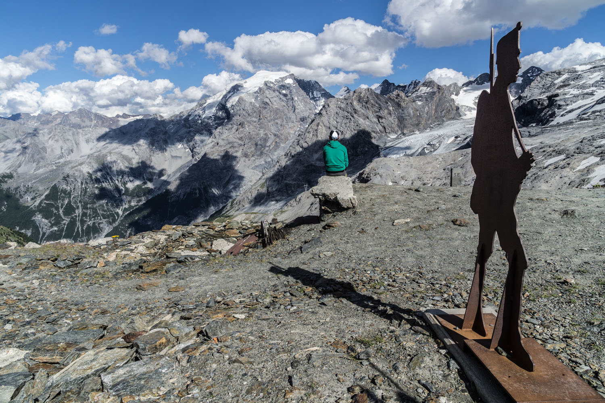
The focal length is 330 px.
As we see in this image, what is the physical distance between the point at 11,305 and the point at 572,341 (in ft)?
41.5

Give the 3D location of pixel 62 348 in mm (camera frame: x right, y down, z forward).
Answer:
(-4331, 2663, 5902)

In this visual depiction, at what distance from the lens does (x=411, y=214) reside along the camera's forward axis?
523 inches

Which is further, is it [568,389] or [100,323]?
[100,323]

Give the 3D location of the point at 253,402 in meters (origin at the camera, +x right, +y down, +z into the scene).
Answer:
(-0.62, 2.51, 4.08)

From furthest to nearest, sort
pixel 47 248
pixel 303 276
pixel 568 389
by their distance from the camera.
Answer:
1. pixel 47 248
2. pixel 303 276
3. pixel 568 389

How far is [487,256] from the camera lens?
525 cm

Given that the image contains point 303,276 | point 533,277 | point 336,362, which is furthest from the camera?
point 303,276

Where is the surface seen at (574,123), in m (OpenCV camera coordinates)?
(40.87, -11.68, 49.16)

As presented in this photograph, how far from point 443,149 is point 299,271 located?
3119 inches

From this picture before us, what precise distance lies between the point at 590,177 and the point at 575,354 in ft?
78.2

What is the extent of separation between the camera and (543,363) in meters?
4.19

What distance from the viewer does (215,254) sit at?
44.7ft

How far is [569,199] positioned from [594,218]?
278 centimetres

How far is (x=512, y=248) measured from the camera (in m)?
4.37

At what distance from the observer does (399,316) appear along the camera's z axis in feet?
19.7

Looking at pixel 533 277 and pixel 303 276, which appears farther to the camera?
pixel 303 276

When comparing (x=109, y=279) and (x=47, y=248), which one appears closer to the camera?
(x=109, y=279)

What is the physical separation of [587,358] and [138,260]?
13.7 metres

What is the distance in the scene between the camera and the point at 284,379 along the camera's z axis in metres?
4.45

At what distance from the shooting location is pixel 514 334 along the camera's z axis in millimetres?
4355

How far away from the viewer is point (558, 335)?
4.97 meters

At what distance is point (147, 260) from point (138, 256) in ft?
3.57
